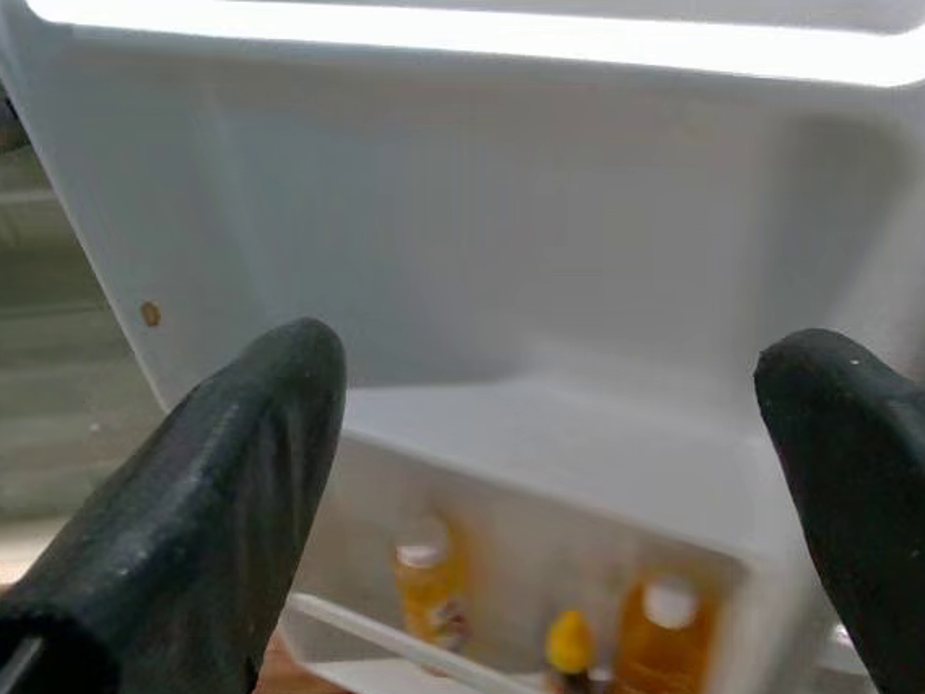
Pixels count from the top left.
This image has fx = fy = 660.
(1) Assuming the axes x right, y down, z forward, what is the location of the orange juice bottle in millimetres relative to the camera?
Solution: (103, 184, 407)
